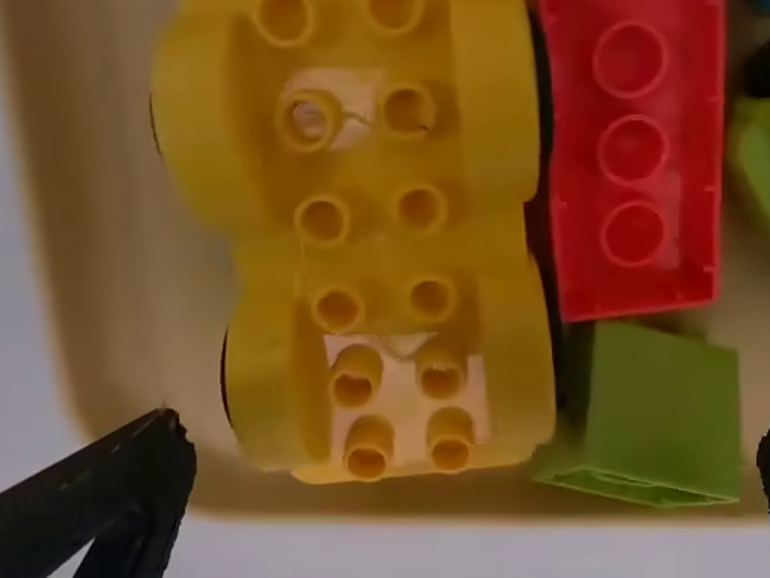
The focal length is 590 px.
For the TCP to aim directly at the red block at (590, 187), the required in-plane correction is 22 millimetres to the right and 32 millimetres up.
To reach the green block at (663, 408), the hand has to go right.
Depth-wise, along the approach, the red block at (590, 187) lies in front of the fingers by 33 millimetres.
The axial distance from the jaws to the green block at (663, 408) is 17 millimetres.
